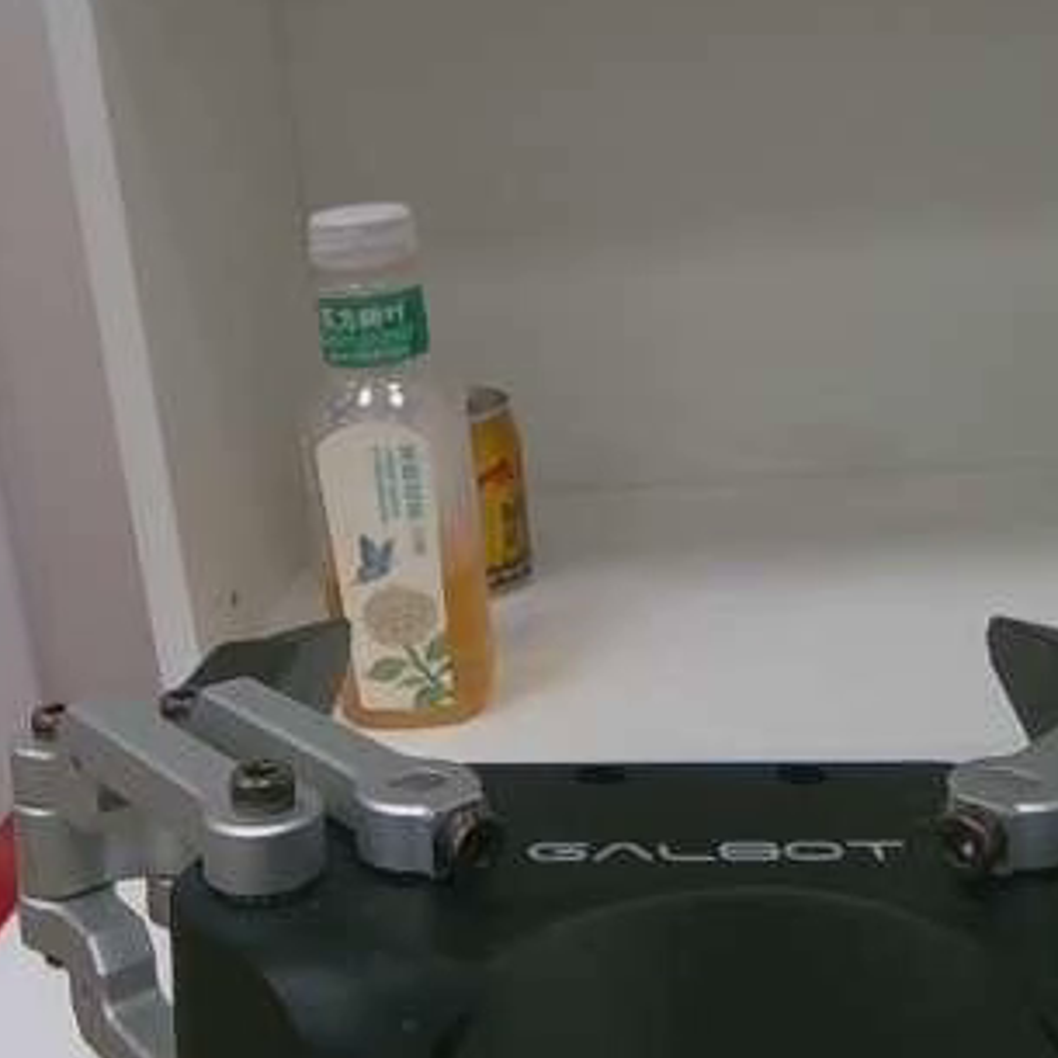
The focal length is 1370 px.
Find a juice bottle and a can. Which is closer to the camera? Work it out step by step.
Juice bottle: pixel (393, 459), depth: about 50.8 cm
Can: pixel (508, 529), depth: about 64.6 cm
Compare the depths: 50.8 < 64.6
Answer: juice bottle
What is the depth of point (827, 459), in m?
0.775
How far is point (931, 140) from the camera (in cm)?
72.9
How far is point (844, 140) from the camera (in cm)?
73.2
